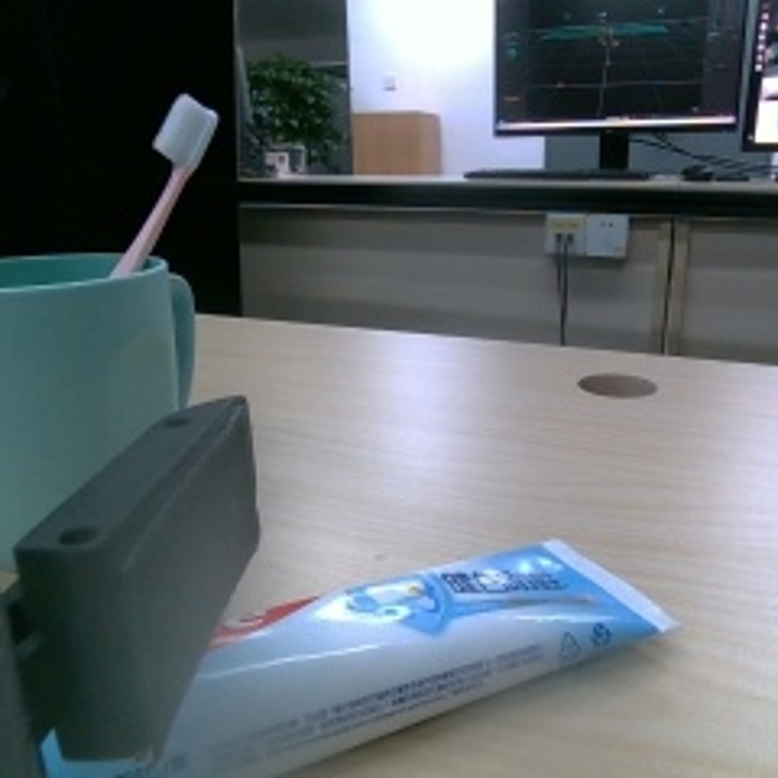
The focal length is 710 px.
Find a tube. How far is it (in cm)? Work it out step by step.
Pixel: (413, 640)
Edges: (324, 597), (375, 737)
Apparent size = sqrt((375 - 324)**2 + (737 - 597)**2) = 149 px
Actual size ~ 3.6 cm
Depth = focal length * actual size / apparent size = 710 * 3.6 / 149 = 17.2 cm
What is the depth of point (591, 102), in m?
1.72
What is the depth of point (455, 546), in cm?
26.1
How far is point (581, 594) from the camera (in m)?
0.21
